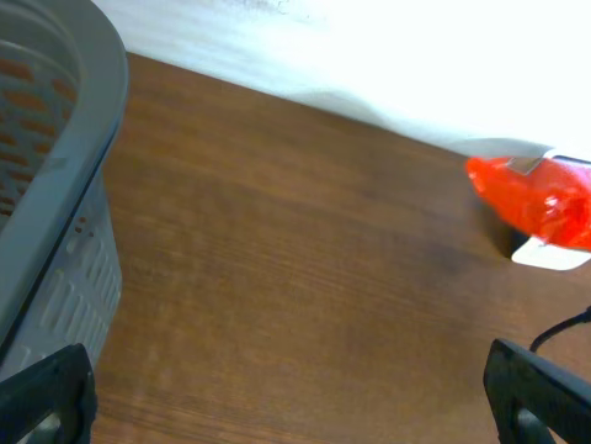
Relative to the jaws, the side-to-side position of the grey perforated basket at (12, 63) is 15.4cm left.
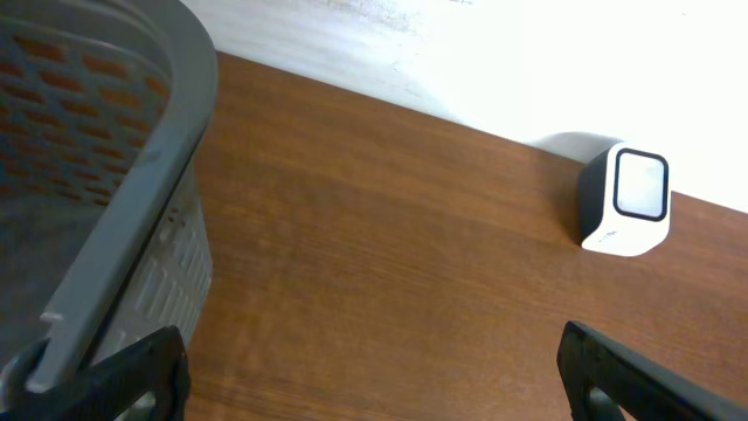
Relative to the jaws, the side-to-side position of the grey perforated basket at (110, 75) is 16.1cm left.
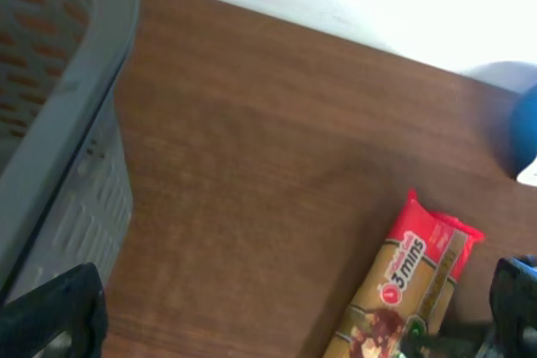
Relative to the jaws, the side-to-side position of the grey perforated basket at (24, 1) is 16.1cm left.
